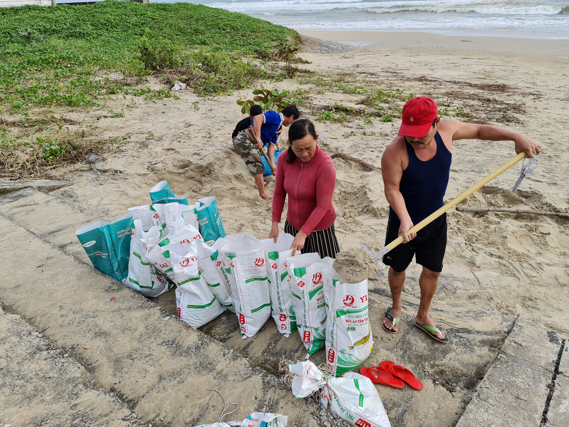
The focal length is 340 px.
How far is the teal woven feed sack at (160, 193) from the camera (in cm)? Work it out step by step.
Edge pixels: (150, 199), (170, 189)
Physical size: about 20.4 cm
Size in pixels = sqrt((170 - 150)^2 + (199 - 189)^2) = 22 px
Distance = focal length * physical size / size in pixels = 340 * 20.4 / 22 = 315.3 cm
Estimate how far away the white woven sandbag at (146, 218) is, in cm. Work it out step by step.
Edge pixels: (128, 209), (161, 227)
Physical size: about 31.6 cm
Size in pixels = sqrt((161 - 128)^2 + (227 - 209)^2) = 38 px
Distance = focal length * physical size / size in pixels = 340 * 31.6 / 38 = 282.7 cm
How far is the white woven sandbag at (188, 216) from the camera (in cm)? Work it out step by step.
Edge pixels: (193, 204), (197, 229)
Physical size: about 20.2 cm
Size in pixels = sqrt((197 - 193)^2 + (229 - 204)^2) = 25 px
Distance = focal length * physical size / size in pixels = 340 * 20.2 / 25 = 274.7 cm
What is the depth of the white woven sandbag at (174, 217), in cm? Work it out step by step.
Edge pixels: (168, 203), (172, 234)
Physical size: about 24.1 cm
Size in pixels = sqrt((172 - 168)^2 + (234 - 203)^2) = 31 px
Distance = focal length * physical size / size in pixels = 340 * 24.1 / 31 = 264.3 cm
